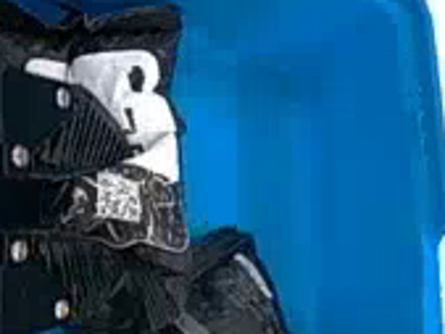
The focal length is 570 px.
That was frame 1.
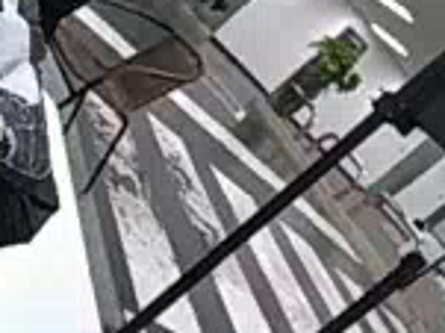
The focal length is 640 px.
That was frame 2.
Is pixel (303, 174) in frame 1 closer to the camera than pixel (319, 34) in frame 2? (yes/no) yes
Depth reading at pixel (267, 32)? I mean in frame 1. 10.8 inches
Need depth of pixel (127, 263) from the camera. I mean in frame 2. 102.8 inches
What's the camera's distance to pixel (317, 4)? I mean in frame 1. 10.0 inches
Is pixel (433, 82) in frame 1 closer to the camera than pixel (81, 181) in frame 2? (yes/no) yes
